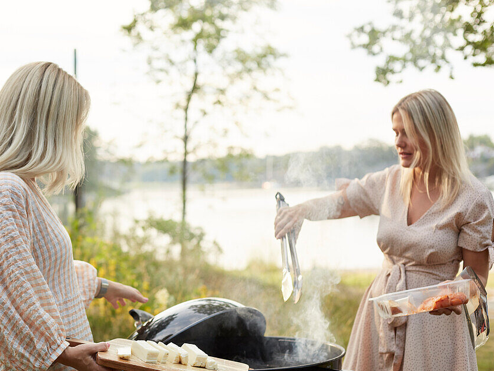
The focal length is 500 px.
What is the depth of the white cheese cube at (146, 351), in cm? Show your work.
Edges: (131, 344), (157, 359)
True size ≈ 9.0 cm
Size in pixels = √((157 - 131)² + (359 - 344)²) = 30 px
Depth = focal length × true size / size in pixels = 500 × 9.0 / 30 = 150.0 cm
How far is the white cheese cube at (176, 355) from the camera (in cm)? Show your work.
Edges: (167, 357), (188, 357)
True size ≈ 6.4 cm
Size in pixels = 188 - 167 = 21 px
Depth = focal length × true size / size in pixels = 500 × 6.4 / 21 = 152.4 cm
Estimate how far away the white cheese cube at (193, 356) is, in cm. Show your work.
Edges: (183, 344), (205, 367)
True size ≈ 9.4 cm
Size in pixels = √((205 - 183)² + (367 - 344)²) = 32 px
Depth = focal length × true size / size in pixels = 500 × 9.4 / 32 = 146.9 cm
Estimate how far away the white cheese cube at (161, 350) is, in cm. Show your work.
Edges: (152, 340), (164, 363)
True size ≈ 7.7 cm
Size in pixels = √((164 - 152)² + (363 - 340)²) = 26 px
Depth = focal length × true size / size in pixels = 500 × 7.7 / 26 = 148.1 cm
